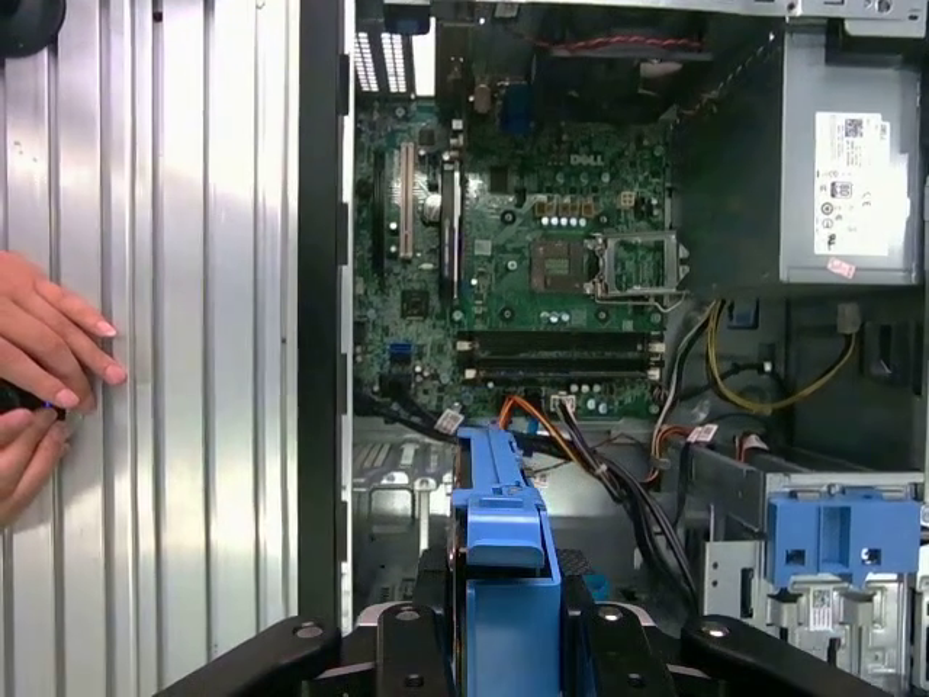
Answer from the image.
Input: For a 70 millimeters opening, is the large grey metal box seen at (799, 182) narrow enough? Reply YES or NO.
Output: NO.
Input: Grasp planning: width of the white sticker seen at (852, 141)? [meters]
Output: Approx. 0.041 meters.
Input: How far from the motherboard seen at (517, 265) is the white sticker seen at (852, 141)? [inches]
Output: Approx. 8.8 inches.
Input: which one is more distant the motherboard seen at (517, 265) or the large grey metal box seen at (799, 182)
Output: The motherboard.
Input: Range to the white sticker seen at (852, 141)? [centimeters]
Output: Approx. 31.4 centimeters.
